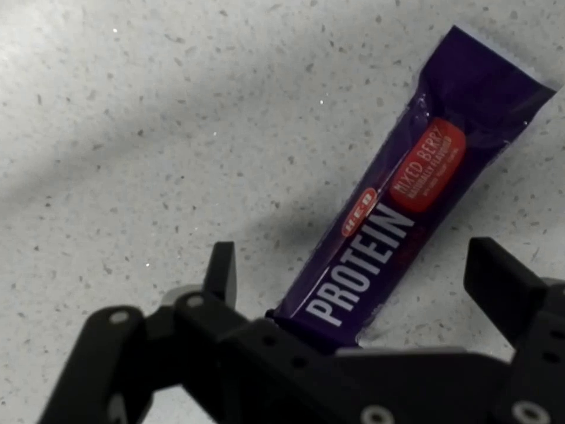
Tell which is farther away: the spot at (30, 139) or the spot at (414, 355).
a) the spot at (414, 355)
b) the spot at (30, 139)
b
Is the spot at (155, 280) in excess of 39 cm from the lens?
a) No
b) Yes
a
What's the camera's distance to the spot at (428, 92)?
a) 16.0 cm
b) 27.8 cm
a
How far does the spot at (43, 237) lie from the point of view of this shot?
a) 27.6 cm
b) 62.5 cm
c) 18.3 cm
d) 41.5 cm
c
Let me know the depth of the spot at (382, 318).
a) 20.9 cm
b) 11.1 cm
a
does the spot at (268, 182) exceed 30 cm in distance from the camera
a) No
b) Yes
a
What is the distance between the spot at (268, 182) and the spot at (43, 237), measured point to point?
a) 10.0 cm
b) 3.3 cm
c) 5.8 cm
a
